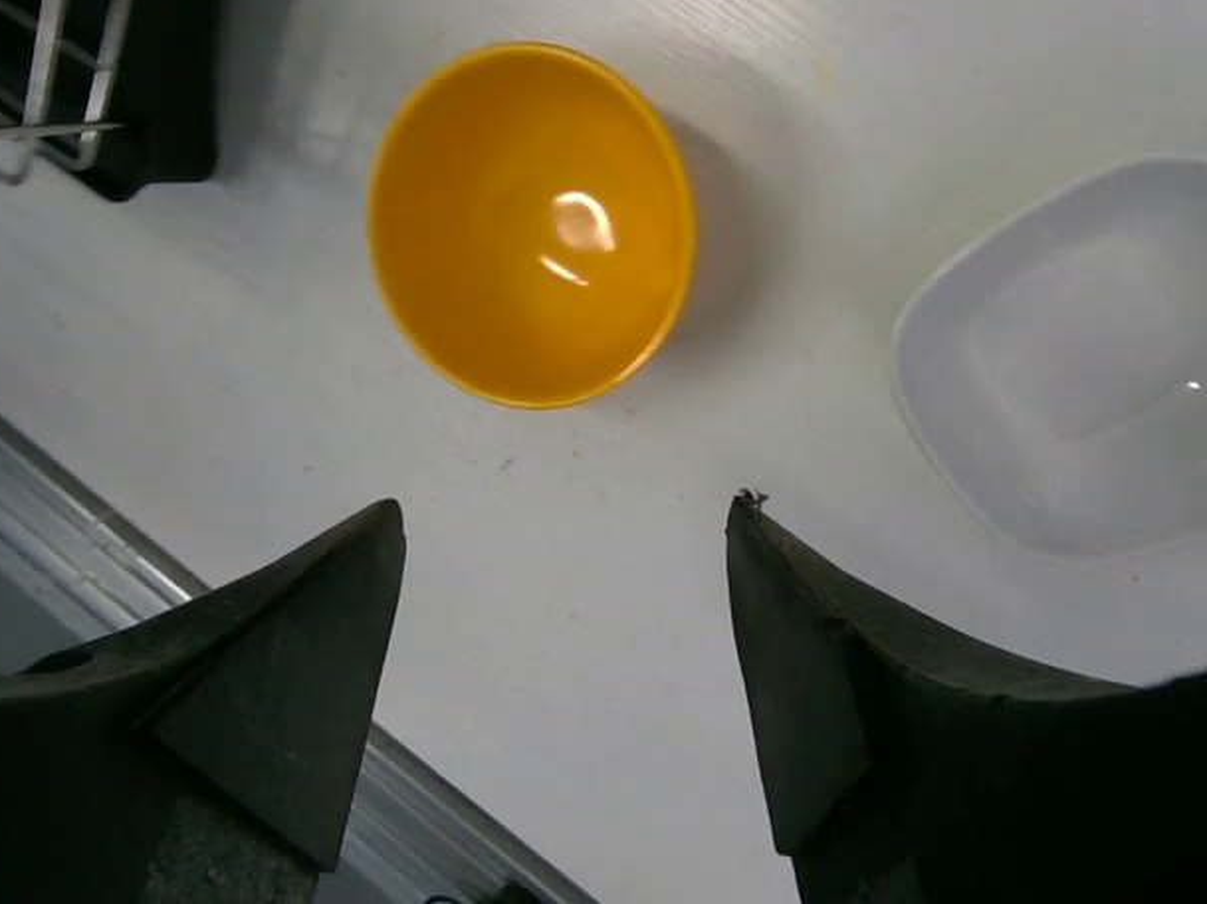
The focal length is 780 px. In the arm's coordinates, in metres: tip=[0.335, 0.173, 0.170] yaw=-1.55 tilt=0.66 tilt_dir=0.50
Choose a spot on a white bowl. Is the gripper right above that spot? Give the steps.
White bowl: at (1051, 353)
Going straight down, the gripper lands at: (724, 356)
Error right in the picture ≈ 0.107 m
Error up in the picture ≈ 0.009 m
Picture right, in the arm's axes = (cos(yaw), sin(yaw)) = (cos(-1.55), sin(-1.55)) = (0.021, -1.000)
Picture up, in the arm's axes = (-sin(yaw), cos(yaw)) = (1.000, 0.021)
Move = error right × picture right + error up × picture up = 0.107 × (0.021, -1.000) + 0.009 × (1.000, 0.021) = (0.011, -0.107) m
Target = tip + move = (0.335, 0.173) + (0.011, -0.107) = (0.346, 0.066) m
Distance to move = √(0.011² + (-0.107)²) = 0.108 m
Lined up (within 0.02 m)? 0.108 ≥ 0.02, so no
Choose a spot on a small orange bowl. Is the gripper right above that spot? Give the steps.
Small orange bowl: at (536, 221)
Going straight down, the gripper lands at: (724, 356)
Error right in the picture ≈ -0.065 m
Error up in the picture ≈ 0.049 m
Picture right, in the arm's axes = (cos(yaw), sin(yaw)) = (cos(-1.55), sin(-1.55)) = (0.021, -1.000)
Picture up, in the arm's axes = (-sin(yaw), cos(yaw)) = (1.000, 0.021)
Move = error right × picture right + error up × picture up = -0.065 × (0.021, -1.000) + 0.049 × (1.000, 0.021) = (0.048, 0.066) m
Target = tip + move = (0.335, 0.173) + (0.048, 0.066) = (0.383, 0.239) m
Distance to move = √(0.048² + 0.066²) = 0.082 m
Lined up (within 0.02 m)? 0.082 ≥ 0.02, so no
